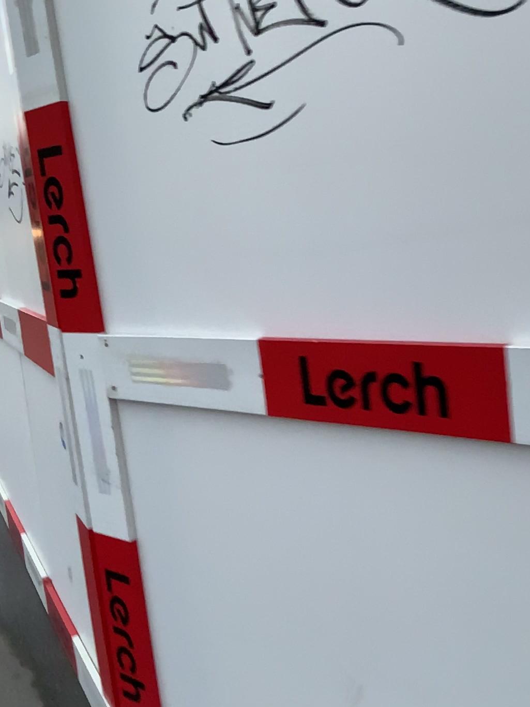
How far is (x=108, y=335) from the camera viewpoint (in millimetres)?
1836

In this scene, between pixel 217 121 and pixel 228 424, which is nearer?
pixel 217 121

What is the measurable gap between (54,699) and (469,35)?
2259 mm

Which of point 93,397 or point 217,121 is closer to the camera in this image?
point 217,121

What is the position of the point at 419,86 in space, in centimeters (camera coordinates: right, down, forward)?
(23, -39, 119)

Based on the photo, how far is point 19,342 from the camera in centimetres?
256

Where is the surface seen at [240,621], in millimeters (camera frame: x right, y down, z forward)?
(-51, 563, 1759)

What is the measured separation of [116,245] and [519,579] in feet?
3.44

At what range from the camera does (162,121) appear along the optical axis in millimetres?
1593

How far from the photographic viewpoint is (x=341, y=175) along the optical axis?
1329mm

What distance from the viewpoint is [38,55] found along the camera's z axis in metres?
1.82

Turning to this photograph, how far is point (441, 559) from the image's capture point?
1359mm

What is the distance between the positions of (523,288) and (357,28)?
18.7 inches

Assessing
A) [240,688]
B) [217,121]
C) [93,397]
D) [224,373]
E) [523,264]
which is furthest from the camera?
[93,397]

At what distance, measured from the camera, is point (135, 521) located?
1.94 meters

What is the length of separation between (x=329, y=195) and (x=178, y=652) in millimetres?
1157

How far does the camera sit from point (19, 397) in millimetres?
2897

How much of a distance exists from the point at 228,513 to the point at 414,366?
61 cm

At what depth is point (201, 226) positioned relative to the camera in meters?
1.58

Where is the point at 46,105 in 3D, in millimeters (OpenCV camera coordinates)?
(-495, -561, 1871)

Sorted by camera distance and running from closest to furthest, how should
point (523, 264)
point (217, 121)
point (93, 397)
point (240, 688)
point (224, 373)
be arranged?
point (523, 264) < point (217, 121) < point (224, 373) < point (240, 688) < point (93, 397)

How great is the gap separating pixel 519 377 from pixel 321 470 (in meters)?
0.47
